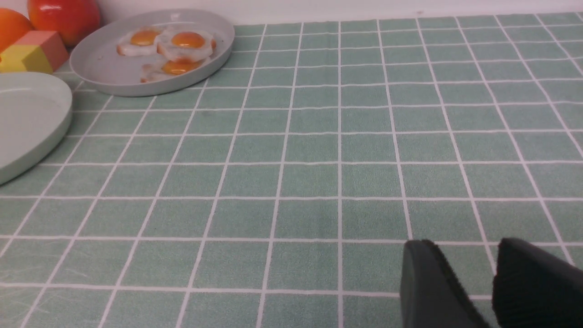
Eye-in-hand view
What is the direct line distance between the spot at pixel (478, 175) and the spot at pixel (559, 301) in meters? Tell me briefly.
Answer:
About 0.258 m.
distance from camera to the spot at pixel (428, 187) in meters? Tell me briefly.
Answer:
Estimated at 0.318 m.
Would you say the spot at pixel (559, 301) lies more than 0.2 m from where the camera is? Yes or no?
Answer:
No
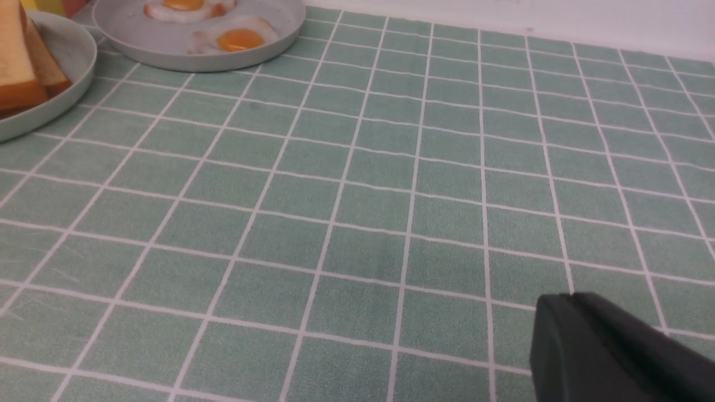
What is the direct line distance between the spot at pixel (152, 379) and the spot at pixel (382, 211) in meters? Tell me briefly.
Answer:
About 0.163 m.
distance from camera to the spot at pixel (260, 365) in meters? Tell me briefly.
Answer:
Estimated at 0.243 m.
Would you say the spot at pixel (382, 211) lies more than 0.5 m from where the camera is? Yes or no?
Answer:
No
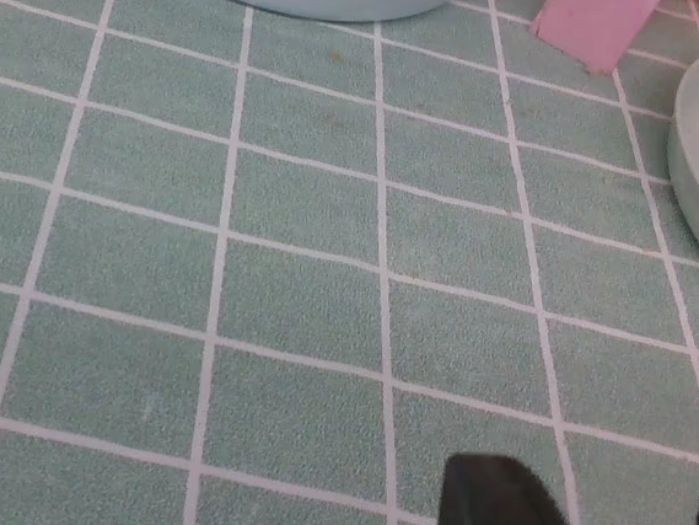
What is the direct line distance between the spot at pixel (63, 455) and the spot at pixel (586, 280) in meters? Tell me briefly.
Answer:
About 0.170 m.
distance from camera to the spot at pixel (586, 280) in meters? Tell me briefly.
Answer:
Estimated at 0.337 m.
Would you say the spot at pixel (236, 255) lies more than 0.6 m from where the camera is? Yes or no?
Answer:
No
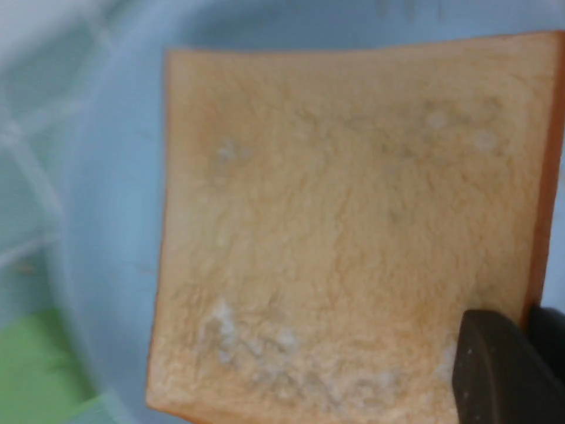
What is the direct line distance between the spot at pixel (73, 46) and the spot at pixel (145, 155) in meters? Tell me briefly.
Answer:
About 0.056 m.
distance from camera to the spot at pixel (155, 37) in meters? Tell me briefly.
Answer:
Estimated at 0.214 m.
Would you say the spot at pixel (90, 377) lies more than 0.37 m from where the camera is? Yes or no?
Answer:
No
